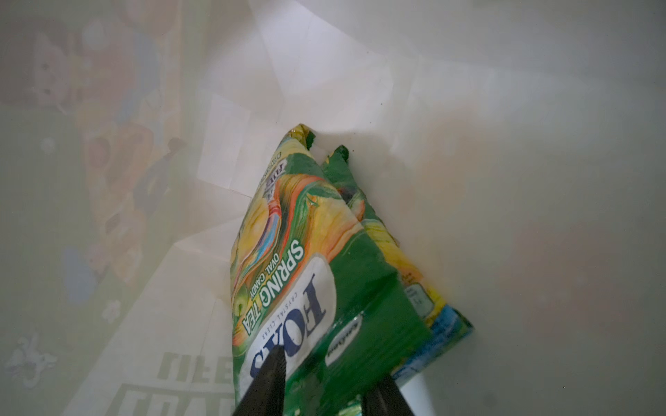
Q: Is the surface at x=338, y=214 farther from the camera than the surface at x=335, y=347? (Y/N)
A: Y
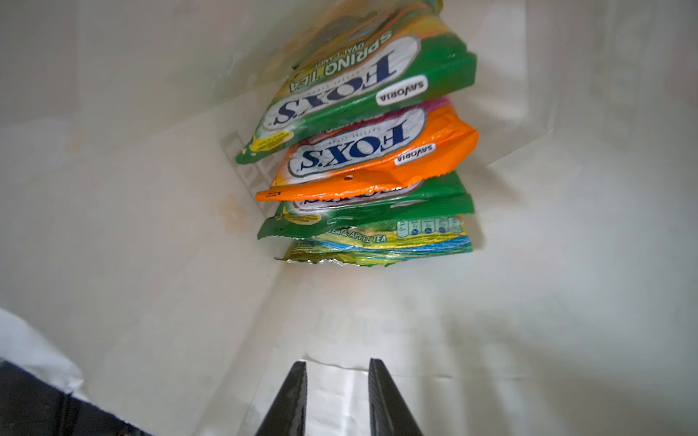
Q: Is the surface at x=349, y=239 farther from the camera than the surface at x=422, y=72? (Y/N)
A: Y
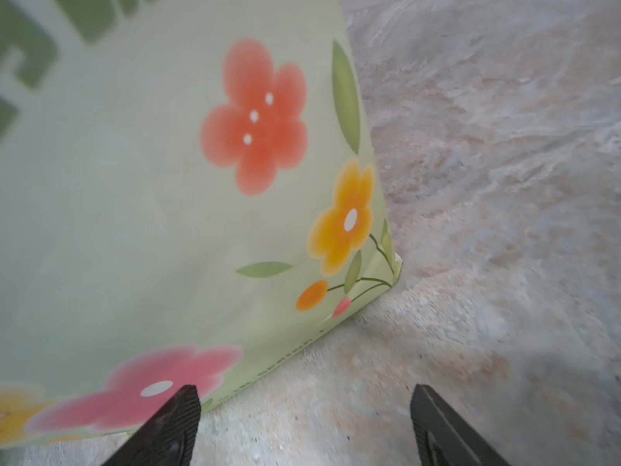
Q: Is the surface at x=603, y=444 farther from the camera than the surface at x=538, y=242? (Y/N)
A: N
